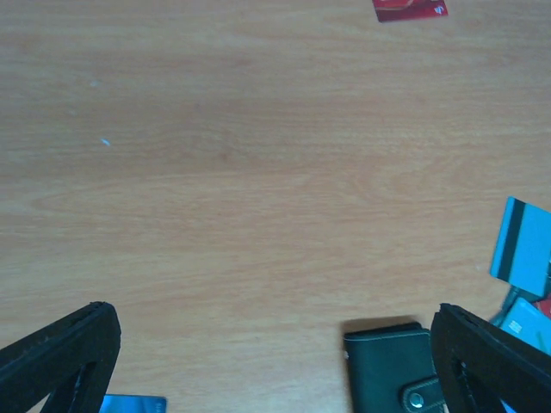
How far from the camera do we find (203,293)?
29.1 cm

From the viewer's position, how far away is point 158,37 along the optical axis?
1.110ft

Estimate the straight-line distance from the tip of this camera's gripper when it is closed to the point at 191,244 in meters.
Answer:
0.216

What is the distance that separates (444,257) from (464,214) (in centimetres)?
4.9

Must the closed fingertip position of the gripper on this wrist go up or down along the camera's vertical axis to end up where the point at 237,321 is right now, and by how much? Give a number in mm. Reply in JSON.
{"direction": "down", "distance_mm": 67}

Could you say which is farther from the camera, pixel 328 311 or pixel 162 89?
pixel 162 89

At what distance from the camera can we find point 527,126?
1.168ft

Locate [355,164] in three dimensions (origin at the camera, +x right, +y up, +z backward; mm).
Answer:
(80, 38, -329)

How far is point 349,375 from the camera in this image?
28.6cm

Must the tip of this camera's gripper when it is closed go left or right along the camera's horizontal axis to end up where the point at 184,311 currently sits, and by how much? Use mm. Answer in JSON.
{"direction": "left", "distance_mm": 76}

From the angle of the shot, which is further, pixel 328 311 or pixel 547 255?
pixel 547 255

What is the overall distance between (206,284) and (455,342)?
9.36 inches

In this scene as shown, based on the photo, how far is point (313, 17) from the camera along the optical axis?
0.360 m

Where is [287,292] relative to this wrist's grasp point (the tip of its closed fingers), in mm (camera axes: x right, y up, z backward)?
(13, -44, -203)

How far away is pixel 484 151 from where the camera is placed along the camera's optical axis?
345 mm

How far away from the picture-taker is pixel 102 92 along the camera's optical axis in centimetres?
32.1

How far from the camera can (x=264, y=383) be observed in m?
0.280

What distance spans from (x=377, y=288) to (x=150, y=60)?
310 mm

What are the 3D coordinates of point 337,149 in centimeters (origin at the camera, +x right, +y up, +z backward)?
(6.4, 5.4, -33.1)

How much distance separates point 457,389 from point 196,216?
0.253 meters

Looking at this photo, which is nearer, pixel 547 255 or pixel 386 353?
pixel 386 353

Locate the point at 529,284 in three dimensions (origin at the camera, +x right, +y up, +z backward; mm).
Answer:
(246, -77, -320)

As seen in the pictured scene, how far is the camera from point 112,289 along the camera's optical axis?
28.5cm

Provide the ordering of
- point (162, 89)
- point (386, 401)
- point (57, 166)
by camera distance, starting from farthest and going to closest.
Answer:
point (162, 89)
point (57, 166)
point (386, 401)

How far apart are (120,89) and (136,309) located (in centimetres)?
20.6

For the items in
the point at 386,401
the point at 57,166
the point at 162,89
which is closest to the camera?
the point at 386,401

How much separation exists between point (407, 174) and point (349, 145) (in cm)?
6.4
